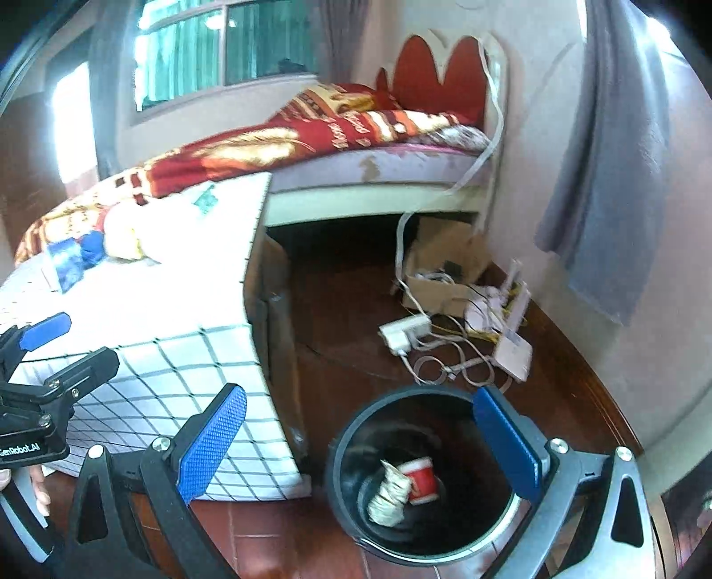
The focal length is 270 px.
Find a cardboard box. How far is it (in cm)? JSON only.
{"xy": [445, 263], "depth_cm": 96.4}
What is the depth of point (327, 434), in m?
0.541
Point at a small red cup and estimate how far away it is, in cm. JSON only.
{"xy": [421, 483], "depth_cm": 41.0}
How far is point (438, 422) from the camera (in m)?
0.389
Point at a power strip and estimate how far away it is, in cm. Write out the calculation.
Pixel: (405, 334)
Endpoints: (402, 318), (413, 349)
Span in pixels = sqrt((413 - 402)**2 + (349 - 318)**2) = 33 px
Actual span ~ 8.7 cm
Depth = focal length * actual span / span in pixels = 270 * 8.7 / 33 = 71.2 cm
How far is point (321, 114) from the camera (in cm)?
118.3
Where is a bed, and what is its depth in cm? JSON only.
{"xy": [356, 178], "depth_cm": 70.9}
